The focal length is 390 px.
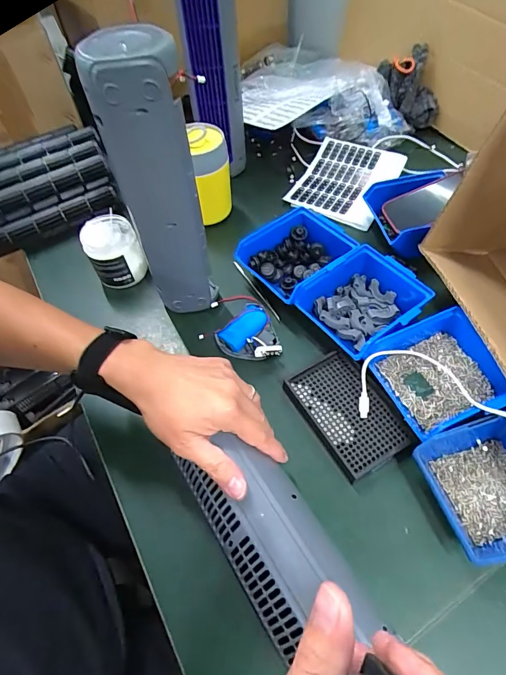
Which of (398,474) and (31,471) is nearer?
(398,474)

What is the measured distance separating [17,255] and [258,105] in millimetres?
535

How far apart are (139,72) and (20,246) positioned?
0.45 metres

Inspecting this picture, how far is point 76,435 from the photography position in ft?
1.93

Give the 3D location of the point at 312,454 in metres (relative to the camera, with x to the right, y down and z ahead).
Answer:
(0.067, 0.131, 0.431)

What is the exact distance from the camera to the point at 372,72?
2.263 ft

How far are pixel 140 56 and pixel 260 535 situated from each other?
0.39 metres

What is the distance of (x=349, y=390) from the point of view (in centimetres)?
46.3

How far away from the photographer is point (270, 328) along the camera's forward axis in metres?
0.54

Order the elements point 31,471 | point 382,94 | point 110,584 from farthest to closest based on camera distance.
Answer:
point 382,94 → point 31,471 → point 110,584

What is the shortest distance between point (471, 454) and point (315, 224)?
36.3 centimetres

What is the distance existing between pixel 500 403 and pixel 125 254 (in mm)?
495

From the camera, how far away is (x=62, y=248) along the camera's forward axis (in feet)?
2.02

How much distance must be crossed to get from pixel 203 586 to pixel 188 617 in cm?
2.7

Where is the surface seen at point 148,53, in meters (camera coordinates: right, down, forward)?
(-0.081, -0.219, 0.297)

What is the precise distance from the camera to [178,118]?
0.35 m

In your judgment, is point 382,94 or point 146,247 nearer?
point 146,247

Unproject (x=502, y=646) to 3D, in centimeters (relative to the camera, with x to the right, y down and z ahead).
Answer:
(21.9, 27.1, 33.8)

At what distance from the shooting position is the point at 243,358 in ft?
1.68

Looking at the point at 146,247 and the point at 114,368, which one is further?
the point at 146,247

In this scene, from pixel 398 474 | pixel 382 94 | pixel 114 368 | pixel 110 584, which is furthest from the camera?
pixel 382 94

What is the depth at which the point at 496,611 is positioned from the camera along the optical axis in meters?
0.35

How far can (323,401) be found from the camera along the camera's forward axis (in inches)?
18.02
